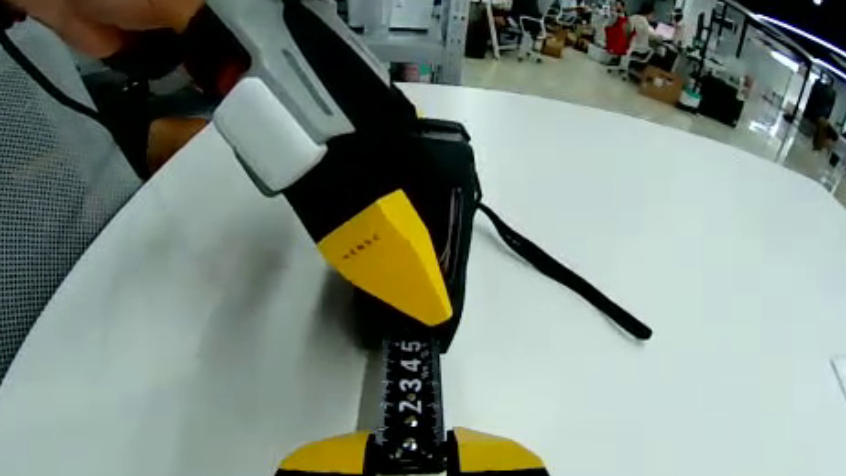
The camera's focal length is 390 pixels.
A grasp on the tape measure seen at (412, 432) requires a jaw opening of about 2.0 cm.
